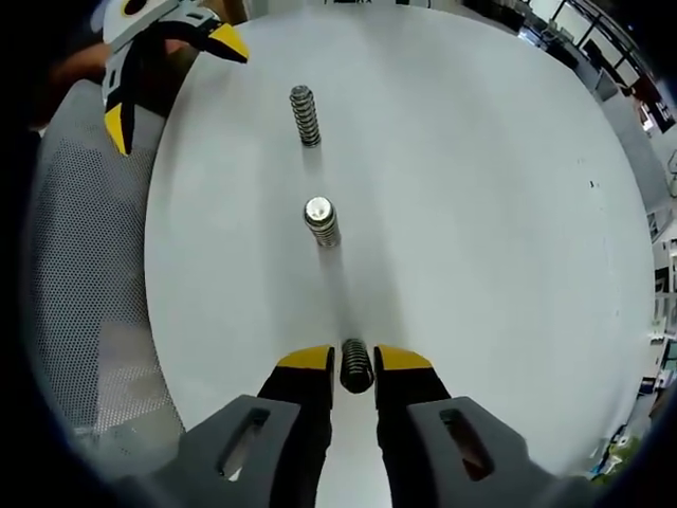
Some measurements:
By how much does the camera's distance to the spot at (252, 108) exceed its distance to the spot at (191, 359)? Report lengths in cm. Leave out the unit. -> 4.4
Estimate the distance from the camera to the spot at (270, 294). Report lengths in cm. Leave out the unit. -> 14.8
distance camera the spot at (373, 245)
Report lengths in cm. Leave out the unit. -> 15.5
How far apart are the spot at (421, 229) and the spot at (270, 294) in real space, point to point? Report lengths in cm. Leave out the unit. -> 11.8
Tell me how far it is between the spot at (191, 359) and the spot at (353, 169). Report lengths in cm. Leave out the unit. -> 20.5
Find the distance between the spot at (373, 245) and the spot at (343, 259). Report lengths in cm. Leave out the unit. -> 2.4
Find the distance between the spot at (421, 229) and the camera. Report lengths in cm. Leave out the unit. -> 15.7
